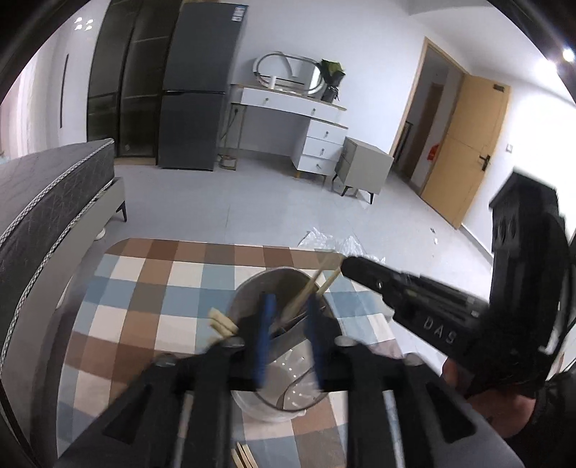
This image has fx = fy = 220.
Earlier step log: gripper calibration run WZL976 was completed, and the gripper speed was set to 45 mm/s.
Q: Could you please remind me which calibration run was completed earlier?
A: Run WZL976
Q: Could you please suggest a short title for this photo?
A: Gripper reaching over a tabletop holder
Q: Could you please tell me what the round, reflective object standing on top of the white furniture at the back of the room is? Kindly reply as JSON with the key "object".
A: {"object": "mirror"}
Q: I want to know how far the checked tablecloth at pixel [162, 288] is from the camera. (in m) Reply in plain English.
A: Estimated at 0.348 meters.
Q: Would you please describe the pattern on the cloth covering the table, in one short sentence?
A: The cloth has a check pattern of brown, cream and blue-grey squares.
